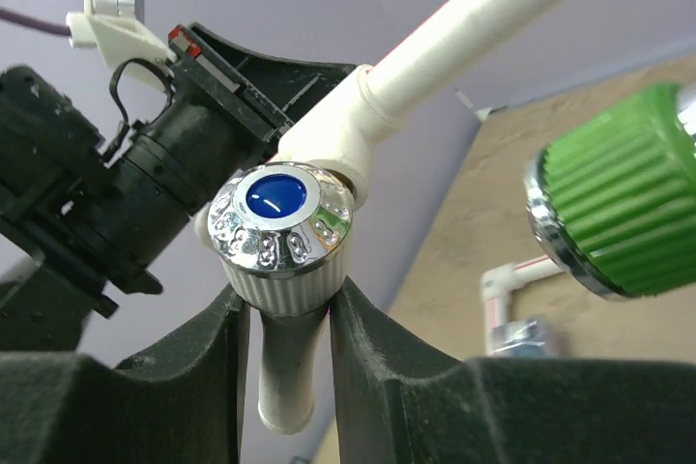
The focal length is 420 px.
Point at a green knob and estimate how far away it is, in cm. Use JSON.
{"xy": [622, 193], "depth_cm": 7.2}
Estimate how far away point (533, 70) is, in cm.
69.9
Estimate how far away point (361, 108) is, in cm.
17.7
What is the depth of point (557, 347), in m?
0.429
